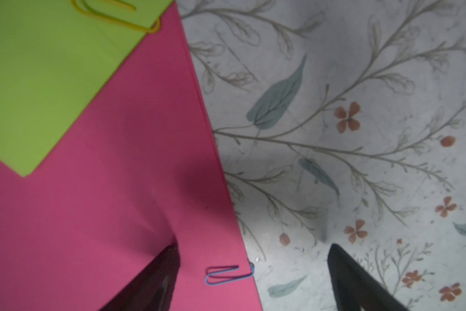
Q1. If a sonar at the camera pinged, whose echo would come back first, the yellow paperclip @ x=112, y=20 or the blue paperclip @ x=228, y=275?
A1. the yellow paperclip

Q2. Relative to the blue paperclip @ x=228, y=275, does the yellow paperclip @ x=112, y=20 belong to the background or the foreground of the shot?
A2. the foreground

